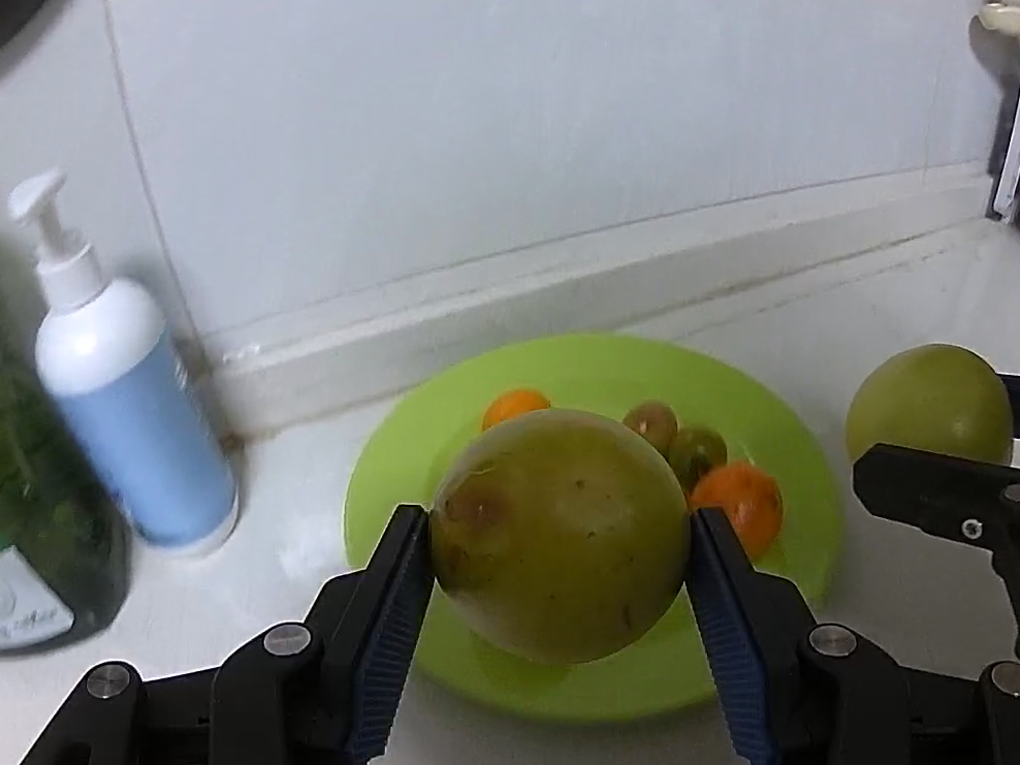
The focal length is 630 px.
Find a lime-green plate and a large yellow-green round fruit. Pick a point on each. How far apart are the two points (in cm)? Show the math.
Lime-green plate: at (597, 372), depth ≈ 34.4 cm
Large yellow-green round fruit: at (556, 526), depth ≈ 9.7 cm
Gap across the image ≈ 2.9 cm
Depth gap = 34.4 - 9.7 = 24.7 cm
Straight-line distance = √(gap across the image² + depth gap²) = √(2.9² + 24.7²) = 24.9 cm
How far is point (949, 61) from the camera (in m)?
0.43
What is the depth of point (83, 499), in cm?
21.9
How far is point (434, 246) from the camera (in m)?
0.34
